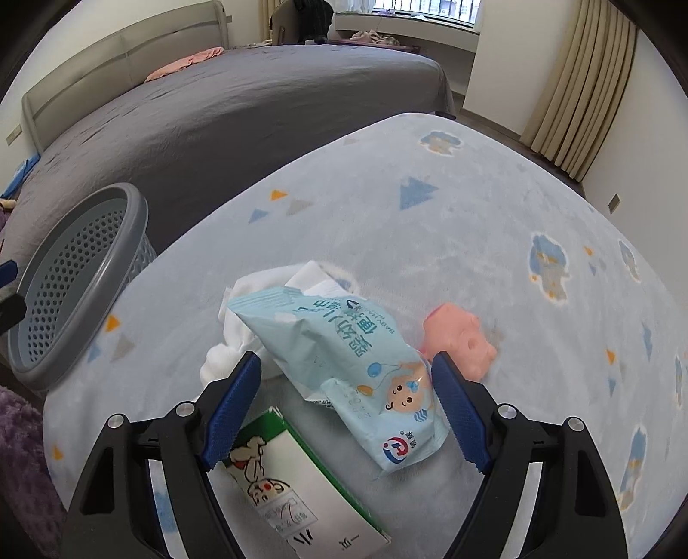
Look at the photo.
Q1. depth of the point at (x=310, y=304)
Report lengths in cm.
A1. 11 centimeters

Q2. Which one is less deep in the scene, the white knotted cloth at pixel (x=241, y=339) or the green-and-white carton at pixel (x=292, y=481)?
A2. the green-and-white carton

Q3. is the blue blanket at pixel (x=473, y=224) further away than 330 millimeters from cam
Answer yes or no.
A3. no

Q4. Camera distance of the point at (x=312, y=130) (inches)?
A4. 23 inches

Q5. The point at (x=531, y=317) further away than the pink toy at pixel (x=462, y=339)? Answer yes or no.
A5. yes

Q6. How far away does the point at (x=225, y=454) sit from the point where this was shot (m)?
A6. 0.07 meters

